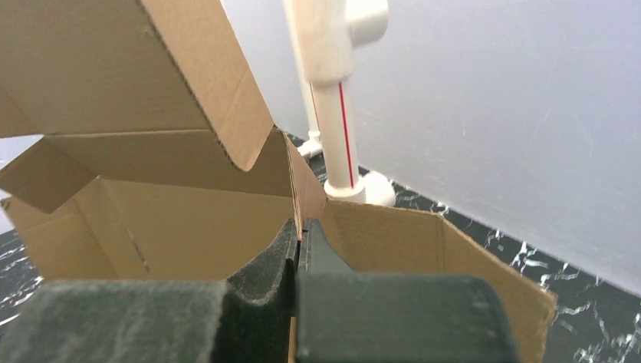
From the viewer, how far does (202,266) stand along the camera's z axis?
257 millimetres

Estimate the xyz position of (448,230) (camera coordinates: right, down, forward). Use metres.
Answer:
(0.066, 0.025, 0.170)

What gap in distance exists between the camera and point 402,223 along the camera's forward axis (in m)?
0.18

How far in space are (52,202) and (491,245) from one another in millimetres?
460

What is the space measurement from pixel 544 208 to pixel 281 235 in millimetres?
380

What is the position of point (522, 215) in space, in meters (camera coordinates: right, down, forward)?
(0.248, 0.042, 0.405)

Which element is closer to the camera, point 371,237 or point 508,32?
point 371,237

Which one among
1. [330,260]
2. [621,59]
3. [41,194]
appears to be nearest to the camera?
[330,260]

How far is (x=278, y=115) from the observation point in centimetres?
85.4

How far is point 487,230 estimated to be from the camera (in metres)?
0.44

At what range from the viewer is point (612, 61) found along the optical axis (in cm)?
28.1

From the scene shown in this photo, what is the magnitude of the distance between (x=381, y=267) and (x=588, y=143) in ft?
0.91

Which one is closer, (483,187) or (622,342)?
(622,342)

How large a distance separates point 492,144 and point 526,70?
9.3 centimetres

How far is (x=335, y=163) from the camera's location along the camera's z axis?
25.0cm

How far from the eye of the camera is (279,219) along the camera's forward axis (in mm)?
207

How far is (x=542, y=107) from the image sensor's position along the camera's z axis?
33.9 centimetres

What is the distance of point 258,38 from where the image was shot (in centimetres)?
77.4

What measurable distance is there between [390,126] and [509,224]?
8.74 inches

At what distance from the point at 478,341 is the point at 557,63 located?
1.229ft

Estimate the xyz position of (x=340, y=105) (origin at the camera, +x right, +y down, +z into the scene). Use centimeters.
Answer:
(1.3, -5.1, 22.5)

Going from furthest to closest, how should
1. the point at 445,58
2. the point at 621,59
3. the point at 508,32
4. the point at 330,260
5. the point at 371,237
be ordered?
the point at 445,58 > the point at 508,32 > the point at 621,59 > the point at 371,237 > the point at 330,260

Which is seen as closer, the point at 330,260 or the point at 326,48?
the point at 330,260
